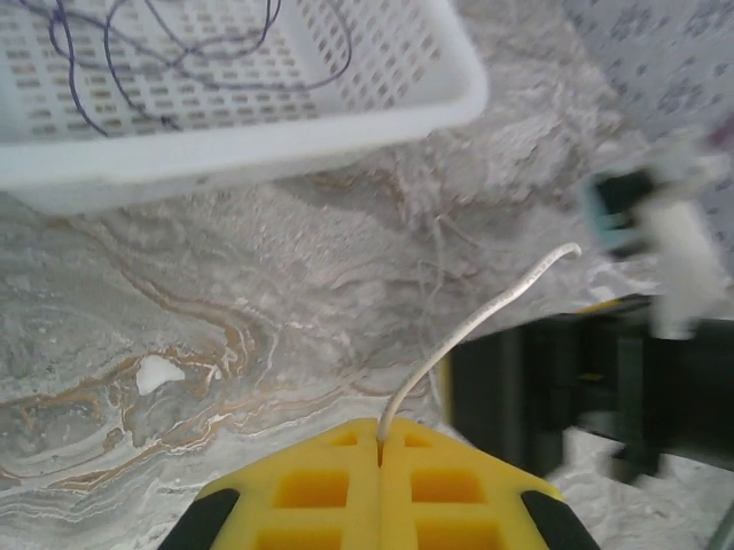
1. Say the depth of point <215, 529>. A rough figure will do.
About 0.06 meters.
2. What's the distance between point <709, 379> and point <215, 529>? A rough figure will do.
About 0.17 meters.
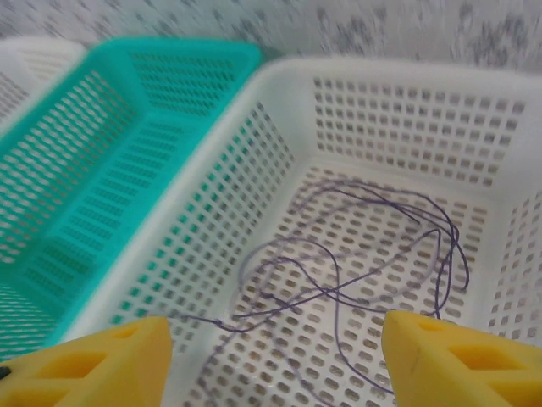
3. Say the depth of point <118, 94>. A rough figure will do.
About 0.46 meters.
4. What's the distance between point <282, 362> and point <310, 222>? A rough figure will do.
About 0.13 meters.
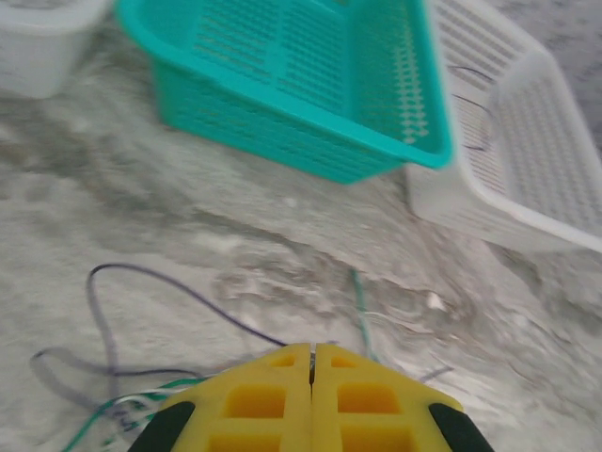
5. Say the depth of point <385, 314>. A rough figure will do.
About 0.34 meters.
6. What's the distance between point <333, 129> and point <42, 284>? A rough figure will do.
About 0.21 meters.
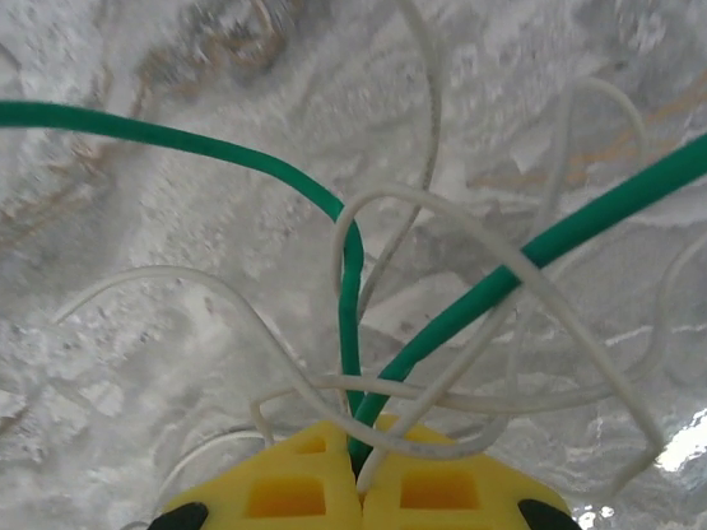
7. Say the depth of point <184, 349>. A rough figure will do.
About 0.15 meters.
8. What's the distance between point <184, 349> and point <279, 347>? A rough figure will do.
About 0.03 meters.
